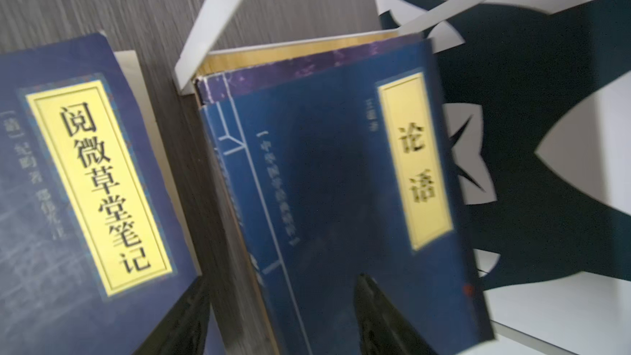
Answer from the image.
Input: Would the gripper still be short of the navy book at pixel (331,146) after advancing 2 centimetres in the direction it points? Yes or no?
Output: yes
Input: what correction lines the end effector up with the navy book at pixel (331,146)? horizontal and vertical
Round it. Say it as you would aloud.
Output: right: two centimetres; up: four centimetres
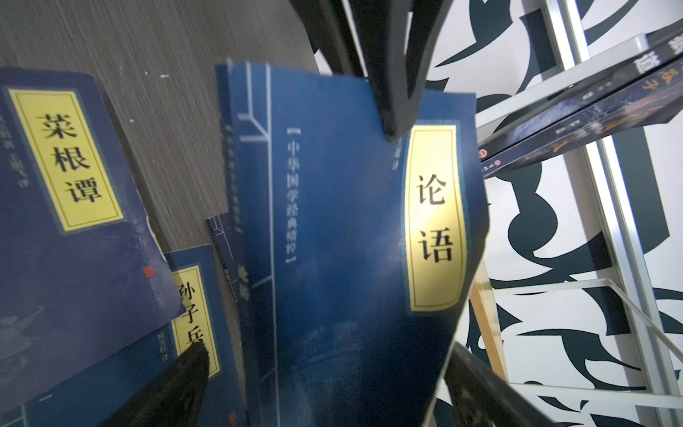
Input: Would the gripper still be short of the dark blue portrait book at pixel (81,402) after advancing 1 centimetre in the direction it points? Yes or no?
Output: yes
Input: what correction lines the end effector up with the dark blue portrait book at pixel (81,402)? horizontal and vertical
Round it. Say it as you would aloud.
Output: left: fifteen centimetres; down: eight centimetres
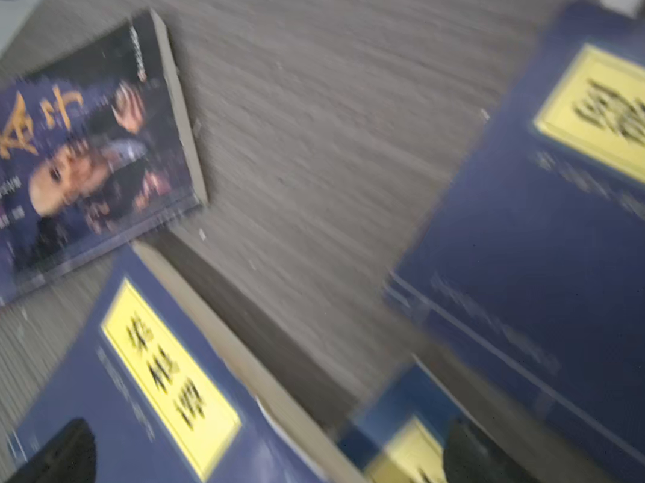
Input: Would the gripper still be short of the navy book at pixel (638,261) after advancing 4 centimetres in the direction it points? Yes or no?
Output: yes
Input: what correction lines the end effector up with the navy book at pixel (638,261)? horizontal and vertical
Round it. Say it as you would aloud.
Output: right: thirteen centimetres; up: one centimetre
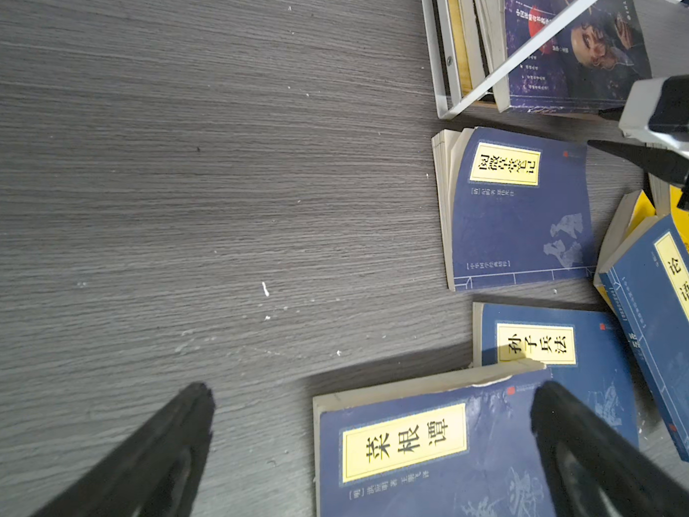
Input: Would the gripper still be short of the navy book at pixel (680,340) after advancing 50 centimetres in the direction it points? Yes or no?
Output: no
